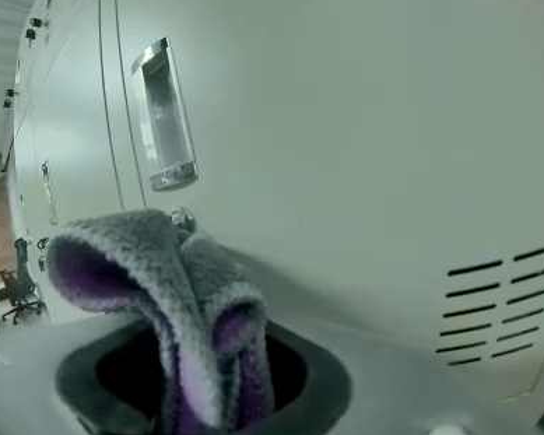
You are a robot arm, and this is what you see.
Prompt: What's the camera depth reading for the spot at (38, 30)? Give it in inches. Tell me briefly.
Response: 6.5in from the camera.

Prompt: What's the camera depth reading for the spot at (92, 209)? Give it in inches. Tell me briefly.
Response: 6.6in from the camera.

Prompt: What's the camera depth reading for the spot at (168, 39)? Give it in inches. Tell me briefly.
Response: 4.1in from the camera.

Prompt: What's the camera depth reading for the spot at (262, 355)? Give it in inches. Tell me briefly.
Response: 2.9in from the camera.

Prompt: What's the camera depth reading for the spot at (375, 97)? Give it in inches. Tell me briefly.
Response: 3.4in from the camera.

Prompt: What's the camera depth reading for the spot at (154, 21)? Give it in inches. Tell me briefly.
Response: 4.0in from the camera.

